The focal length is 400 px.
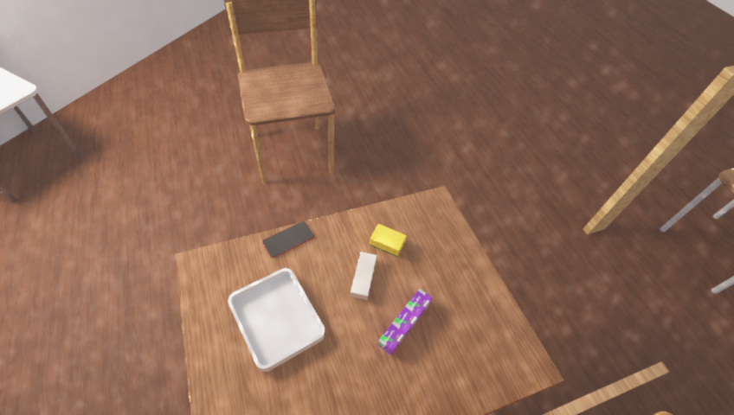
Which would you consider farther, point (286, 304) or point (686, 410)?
point (686, 410)

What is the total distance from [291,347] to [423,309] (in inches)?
14.71

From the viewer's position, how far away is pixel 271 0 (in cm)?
187.2

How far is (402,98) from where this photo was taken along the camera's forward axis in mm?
2797

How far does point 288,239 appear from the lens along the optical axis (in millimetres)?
1272

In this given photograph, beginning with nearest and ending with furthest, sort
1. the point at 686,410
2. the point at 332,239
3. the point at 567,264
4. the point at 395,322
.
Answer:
the point at 395,322, the point at 332,239, the point at 686,410, the point at 567,264

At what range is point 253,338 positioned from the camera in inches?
42.71

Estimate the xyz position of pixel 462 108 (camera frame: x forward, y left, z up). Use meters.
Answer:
(2.771, -0.655, 0.678)

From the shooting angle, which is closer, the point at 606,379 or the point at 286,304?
the point at 286,304

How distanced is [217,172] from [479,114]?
1728 millimetres

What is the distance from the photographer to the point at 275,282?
1187 millimetres

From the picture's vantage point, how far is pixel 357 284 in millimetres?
1171

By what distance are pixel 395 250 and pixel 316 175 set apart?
1.192m

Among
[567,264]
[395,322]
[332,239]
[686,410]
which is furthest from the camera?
[567,264]

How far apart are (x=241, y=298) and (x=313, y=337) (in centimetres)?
23.7

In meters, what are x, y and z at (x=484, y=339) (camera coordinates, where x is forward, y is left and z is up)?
(1.127, -0.327, -0.368)

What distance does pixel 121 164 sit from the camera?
2.279 metres

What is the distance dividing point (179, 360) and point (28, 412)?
54.0 centimetres

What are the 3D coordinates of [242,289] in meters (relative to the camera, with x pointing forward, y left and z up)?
(1.140, 0.350, -0.230)

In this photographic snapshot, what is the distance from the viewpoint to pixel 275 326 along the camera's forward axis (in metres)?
1.108

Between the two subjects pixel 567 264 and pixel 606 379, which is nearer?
pixel 606 379

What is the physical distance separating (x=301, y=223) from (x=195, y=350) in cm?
47.3

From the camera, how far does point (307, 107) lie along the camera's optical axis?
1.975m
